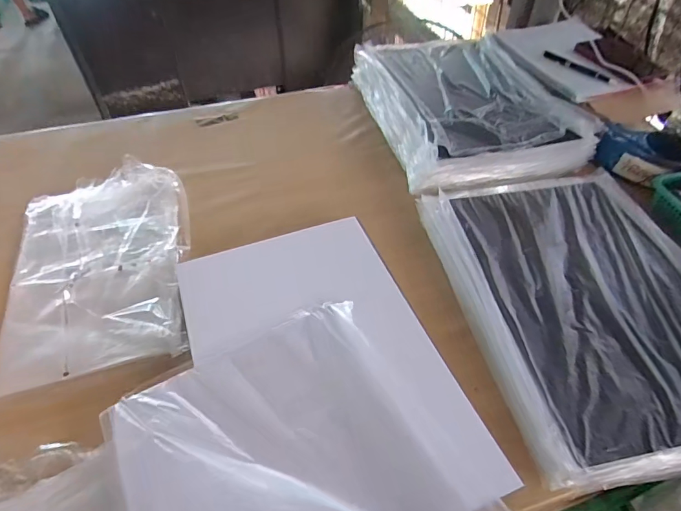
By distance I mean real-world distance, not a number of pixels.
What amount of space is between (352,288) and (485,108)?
18.33 inches

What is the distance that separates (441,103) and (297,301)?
487 millimetres

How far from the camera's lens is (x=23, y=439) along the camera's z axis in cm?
46.3

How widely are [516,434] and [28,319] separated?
0.61 metres

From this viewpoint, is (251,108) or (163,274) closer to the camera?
(163,274)

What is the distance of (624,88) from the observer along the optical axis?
0.81 meters

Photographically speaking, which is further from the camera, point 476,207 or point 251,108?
point 251,108

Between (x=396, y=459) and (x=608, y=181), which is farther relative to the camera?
(x=608, y=181)

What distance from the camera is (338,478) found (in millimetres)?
395

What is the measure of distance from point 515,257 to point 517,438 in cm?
24.1

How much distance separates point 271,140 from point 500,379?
65.2 cm

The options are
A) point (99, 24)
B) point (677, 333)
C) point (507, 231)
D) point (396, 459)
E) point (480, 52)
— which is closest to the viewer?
point (396, 459)

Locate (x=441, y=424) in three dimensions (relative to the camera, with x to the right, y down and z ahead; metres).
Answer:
(0.098, 0.163, 0.415)

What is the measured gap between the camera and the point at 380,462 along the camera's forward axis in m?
0.40

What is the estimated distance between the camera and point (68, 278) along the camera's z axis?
0.60 metres

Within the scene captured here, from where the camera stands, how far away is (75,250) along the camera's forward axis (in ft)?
2.07

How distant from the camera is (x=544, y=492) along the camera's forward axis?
42.0 cm

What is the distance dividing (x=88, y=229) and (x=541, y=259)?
0.68 m

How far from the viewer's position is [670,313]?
0.53 m

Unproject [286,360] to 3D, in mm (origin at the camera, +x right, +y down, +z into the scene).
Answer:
(-60, 118, 479)

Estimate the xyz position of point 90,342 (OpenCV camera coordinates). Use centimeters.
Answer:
(-31.7, 11.0, 54.3)

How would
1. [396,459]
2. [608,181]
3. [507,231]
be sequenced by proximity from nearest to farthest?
[396,459] → [507,231] → [608,181]

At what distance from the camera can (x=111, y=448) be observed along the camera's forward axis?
428mm
